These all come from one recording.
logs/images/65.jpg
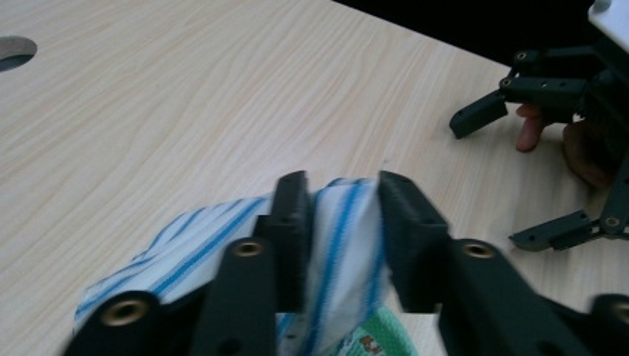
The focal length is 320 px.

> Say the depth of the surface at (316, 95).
27.0 cm.
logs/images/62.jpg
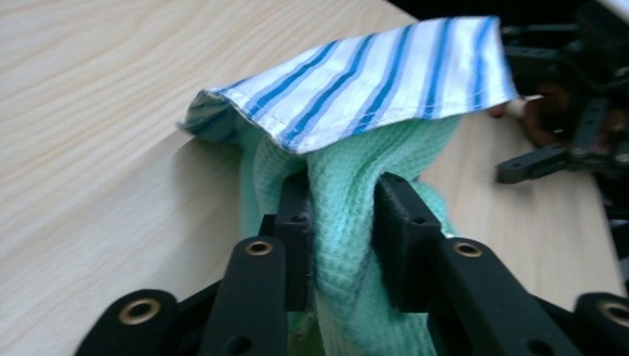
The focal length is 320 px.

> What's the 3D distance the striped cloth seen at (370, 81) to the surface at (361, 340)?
7.7 cm.
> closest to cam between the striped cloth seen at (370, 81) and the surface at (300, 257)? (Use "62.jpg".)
The surface at (300, 257).
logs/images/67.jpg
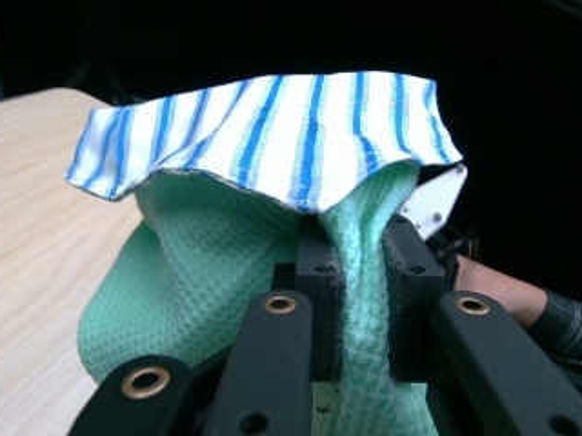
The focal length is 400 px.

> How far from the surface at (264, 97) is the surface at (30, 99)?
53.7 cm.
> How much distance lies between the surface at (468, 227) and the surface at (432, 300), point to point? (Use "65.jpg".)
15.1 cm.
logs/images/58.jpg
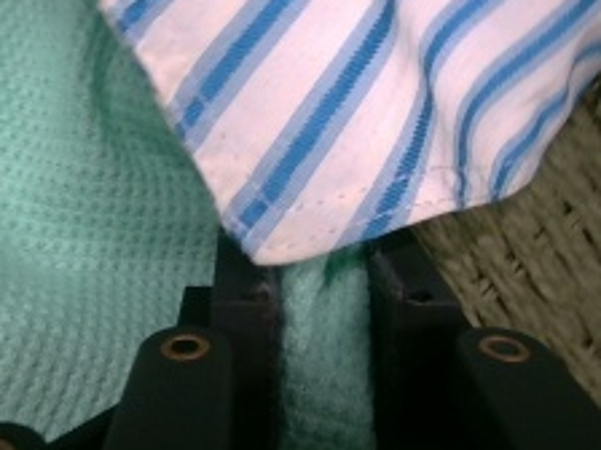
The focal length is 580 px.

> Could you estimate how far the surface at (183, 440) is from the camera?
5.6 cm.
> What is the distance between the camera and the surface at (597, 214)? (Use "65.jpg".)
22.7 cm.
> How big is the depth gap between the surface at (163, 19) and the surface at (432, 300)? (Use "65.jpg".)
23.0 cm.
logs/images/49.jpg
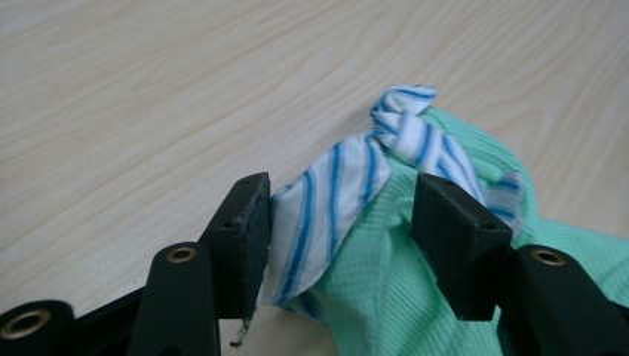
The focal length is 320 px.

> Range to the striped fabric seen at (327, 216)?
10.8 cm.
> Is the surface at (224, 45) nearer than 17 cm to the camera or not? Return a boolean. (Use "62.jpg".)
False
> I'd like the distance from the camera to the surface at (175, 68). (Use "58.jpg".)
8.1 cm.
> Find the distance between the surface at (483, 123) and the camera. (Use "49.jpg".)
21.0 cm.
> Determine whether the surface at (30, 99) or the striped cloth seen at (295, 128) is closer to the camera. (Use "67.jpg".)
The striped cloth seen at (295, 128).
